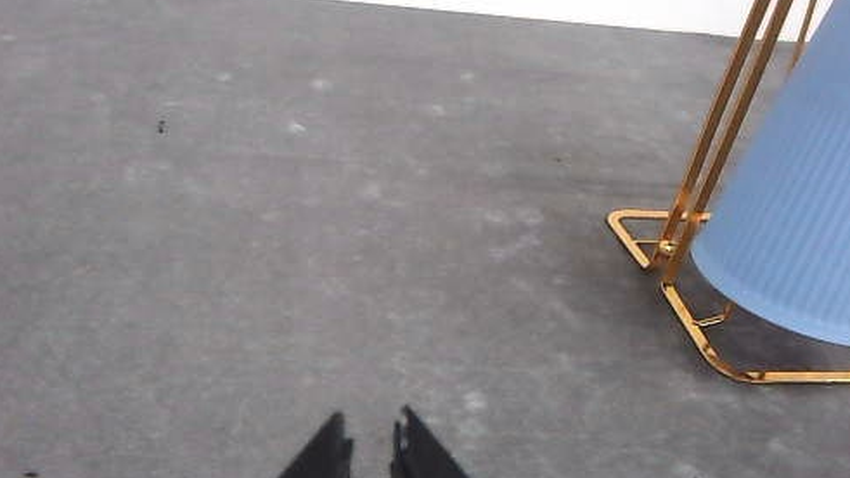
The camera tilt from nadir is 58°.
